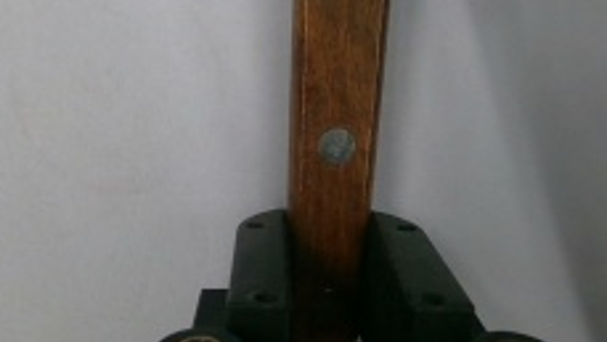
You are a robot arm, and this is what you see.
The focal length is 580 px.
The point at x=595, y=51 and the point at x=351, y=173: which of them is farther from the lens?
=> point at x=595, y=51
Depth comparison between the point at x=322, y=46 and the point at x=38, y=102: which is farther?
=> point at x=38, y=102
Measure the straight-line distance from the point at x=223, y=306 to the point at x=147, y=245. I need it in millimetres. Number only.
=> 30
